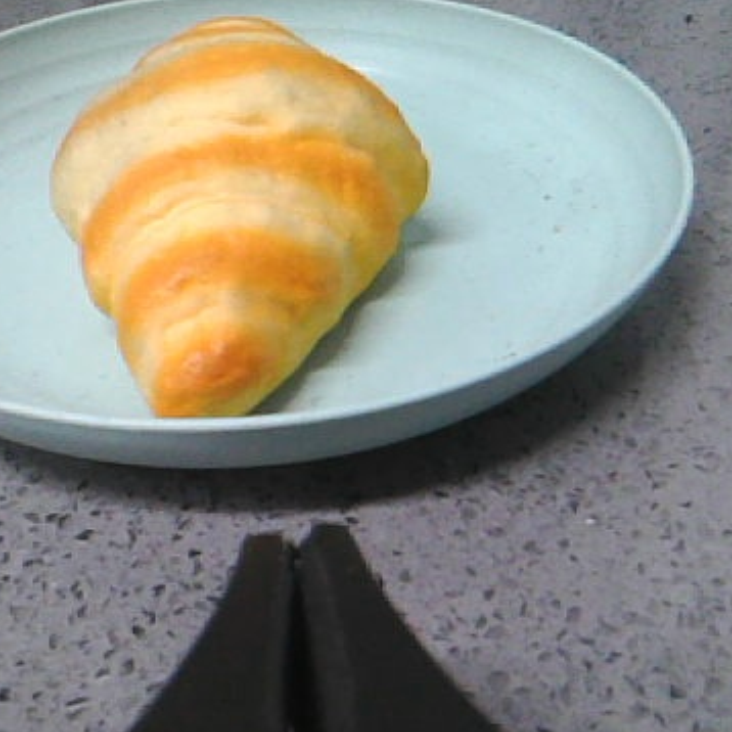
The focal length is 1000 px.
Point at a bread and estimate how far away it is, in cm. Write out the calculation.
Location: (236, 203)
Endpoints: (108, 315), (369, 78)
Size in pixels = sqrt((369 - 108)**2 + (315 - 78)**2) = 353 px
Physical size ~ 7.4 cm
Distance from the camera = focal length * physical size / size in pixels = 1000 * 7.4 / 353 = 21.0 cm
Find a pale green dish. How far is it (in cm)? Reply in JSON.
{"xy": [542, 174], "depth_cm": 26.1}
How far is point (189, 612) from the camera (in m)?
0.165
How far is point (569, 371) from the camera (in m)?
0.208
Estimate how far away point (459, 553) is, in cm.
17.2
